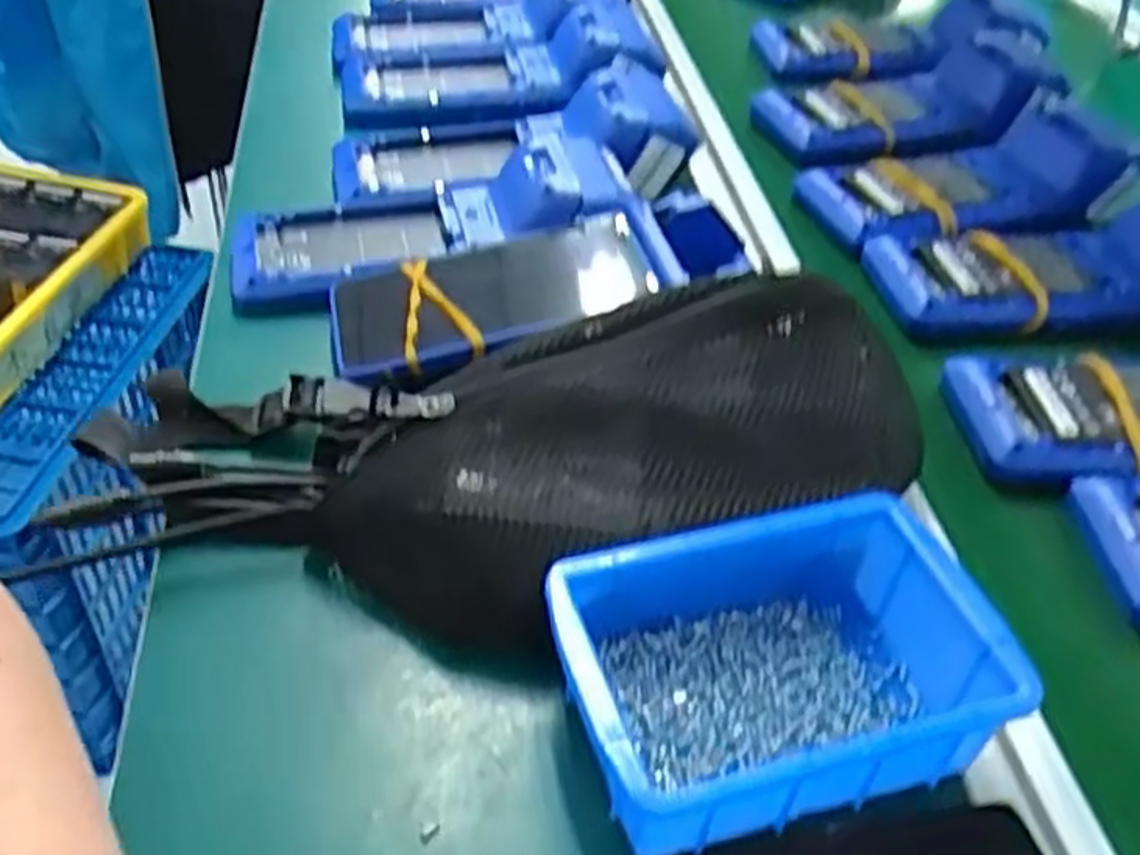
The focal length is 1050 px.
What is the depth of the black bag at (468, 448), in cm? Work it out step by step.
Edge pixels: (5, 575), (920, 419)
Actual span: about 39.3 cm
Span in pixels = sqrt((920 - 5)^2 + (575 - 419)^2) = 928 px
Distance from the camera = focal length * actual span / span in pixels = 1050 * 39.3 / 928 = 44.5 cm
